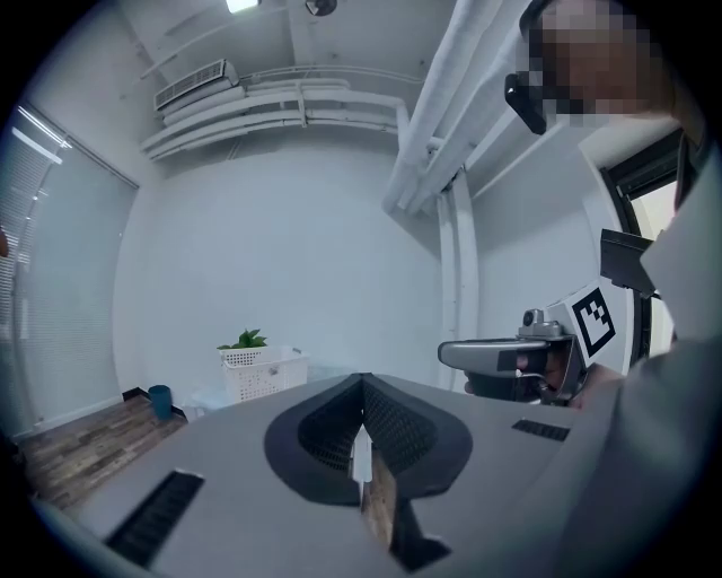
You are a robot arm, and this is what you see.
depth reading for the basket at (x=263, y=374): 54.1 centimetres
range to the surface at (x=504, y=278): 73.6 centimetres
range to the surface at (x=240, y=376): 47.6 centimetres
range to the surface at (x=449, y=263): 93.5 centimetres
